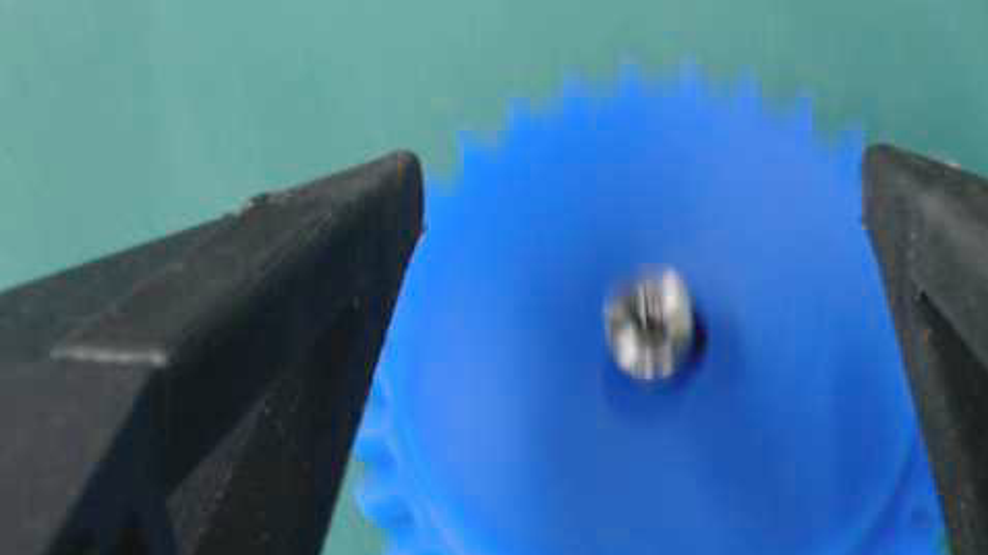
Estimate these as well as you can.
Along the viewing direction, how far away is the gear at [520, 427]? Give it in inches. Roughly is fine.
6
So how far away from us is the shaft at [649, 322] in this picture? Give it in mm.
163
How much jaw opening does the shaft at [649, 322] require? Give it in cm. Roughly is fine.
1
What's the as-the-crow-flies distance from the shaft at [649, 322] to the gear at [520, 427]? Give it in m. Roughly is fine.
0.02
